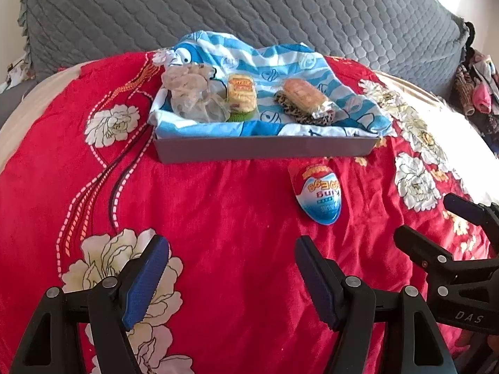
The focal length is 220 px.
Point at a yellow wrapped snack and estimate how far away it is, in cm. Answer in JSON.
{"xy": [241, 94], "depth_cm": 26.4}
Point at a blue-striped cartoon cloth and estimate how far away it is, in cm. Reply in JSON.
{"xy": [272, 75], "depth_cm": 37.1}
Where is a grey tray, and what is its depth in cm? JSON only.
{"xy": [265, 150], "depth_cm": 25.1}
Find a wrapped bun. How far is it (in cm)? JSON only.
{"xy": [303, 94], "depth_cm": 27.6}
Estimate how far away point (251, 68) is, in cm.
36.2
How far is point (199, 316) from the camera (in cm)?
15.0
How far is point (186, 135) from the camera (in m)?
0.22
